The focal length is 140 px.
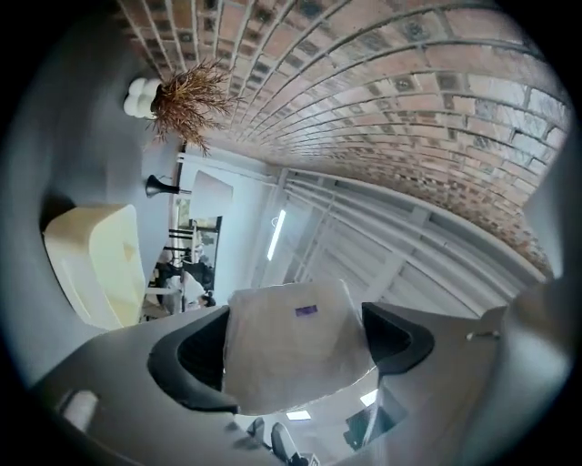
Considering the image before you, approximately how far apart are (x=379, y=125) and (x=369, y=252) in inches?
70.24

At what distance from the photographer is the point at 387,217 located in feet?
4.065

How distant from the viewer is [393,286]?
1460 mm

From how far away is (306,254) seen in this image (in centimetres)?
248.7

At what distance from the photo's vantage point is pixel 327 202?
1978 mm

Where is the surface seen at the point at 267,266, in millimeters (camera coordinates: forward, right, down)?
(4238, -814, 1014)

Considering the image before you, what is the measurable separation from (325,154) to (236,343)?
1.186 metres

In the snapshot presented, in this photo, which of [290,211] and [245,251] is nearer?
[290,211]

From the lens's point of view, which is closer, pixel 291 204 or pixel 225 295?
pixel 291 204

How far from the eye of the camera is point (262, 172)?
350.6 cm

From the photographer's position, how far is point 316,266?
2649mm

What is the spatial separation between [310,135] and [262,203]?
3274 mm

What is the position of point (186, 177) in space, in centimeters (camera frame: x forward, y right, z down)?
(264.0, -253.5, -134.5)

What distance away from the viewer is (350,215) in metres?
1.766

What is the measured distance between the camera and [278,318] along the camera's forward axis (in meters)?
0.082

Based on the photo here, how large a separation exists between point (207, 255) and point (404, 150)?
468.2cm

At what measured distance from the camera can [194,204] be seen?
1.536 feet

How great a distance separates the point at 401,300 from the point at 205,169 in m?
4.399

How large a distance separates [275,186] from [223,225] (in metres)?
1.802

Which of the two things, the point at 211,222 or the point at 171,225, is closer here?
the point at 171,225

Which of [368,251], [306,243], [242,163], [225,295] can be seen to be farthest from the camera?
[225,295]

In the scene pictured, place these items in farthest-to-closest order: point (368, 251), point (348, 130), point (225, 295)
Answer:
point (225, 295)
point (368, 251)
point (348, 130)

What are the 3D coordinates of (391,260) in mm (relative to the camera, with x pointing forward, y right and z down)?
(1288, 1062, 287)
